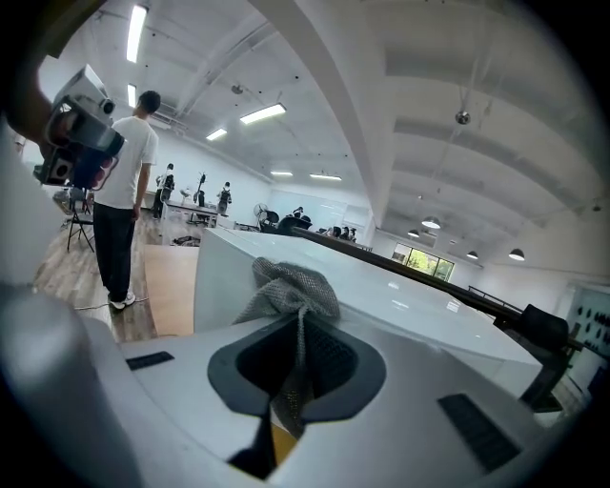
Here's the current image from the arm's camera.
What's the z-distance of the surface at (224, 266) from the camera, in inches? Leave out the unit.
5.4
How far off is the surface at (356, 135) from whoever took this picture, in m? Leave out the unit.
1.312
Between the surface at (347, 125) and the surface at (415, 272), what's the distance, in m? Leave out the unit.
1.447
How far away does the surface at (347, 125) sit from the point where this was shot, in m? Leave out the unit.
1.191
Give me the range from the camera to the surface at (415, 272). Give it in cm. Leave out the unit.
72.4
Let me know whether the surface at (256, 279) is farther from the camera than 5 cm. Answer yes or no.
yes
